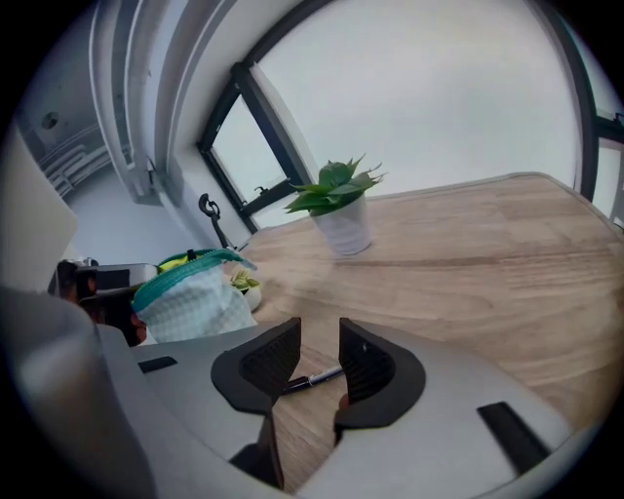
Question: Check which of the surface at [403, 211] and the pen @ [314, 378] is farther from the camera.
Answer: I'd go with the surface at [403, 211].

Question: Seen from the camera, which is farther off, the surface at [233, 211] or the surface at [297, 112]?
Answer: My answer is the surface at [233, 211].

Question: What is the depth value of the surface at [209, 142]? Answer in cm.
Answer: About 99.5 cm from the camera.

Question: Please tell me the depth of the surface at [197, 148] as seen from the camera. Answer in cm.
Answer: 104.6 cm, roughly.

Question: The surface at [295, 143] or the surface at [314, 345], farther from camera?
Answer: The surface at [295, 143] is the farther one.

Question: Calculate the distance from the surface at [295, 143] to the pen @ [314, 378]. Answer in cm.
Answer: Estimated: 102.5 cm.

